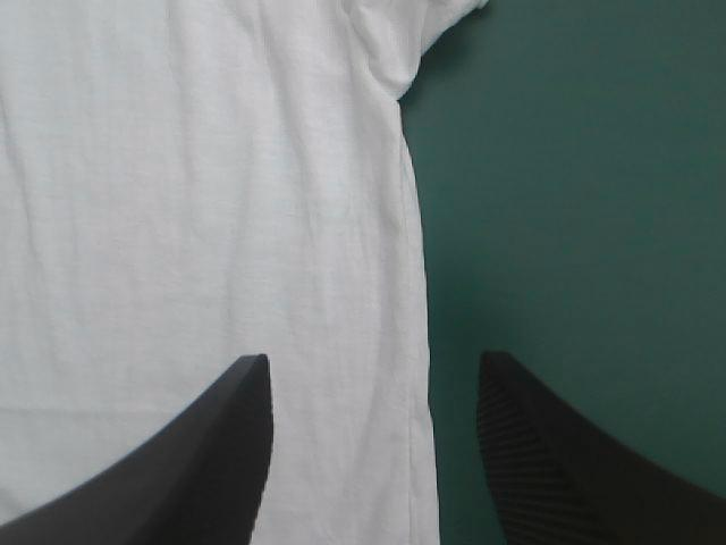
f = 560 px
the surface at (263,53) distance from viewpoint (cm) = 30.7
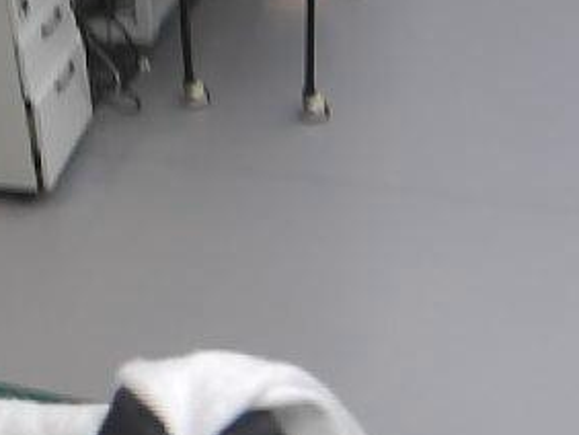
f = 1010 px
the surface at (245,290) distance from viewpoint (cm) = 192.4
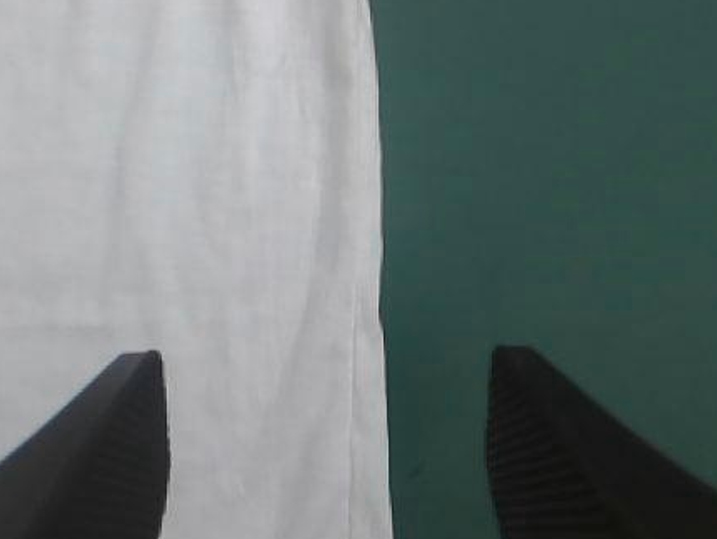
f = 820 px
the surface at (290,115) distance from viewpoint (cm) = 33.1
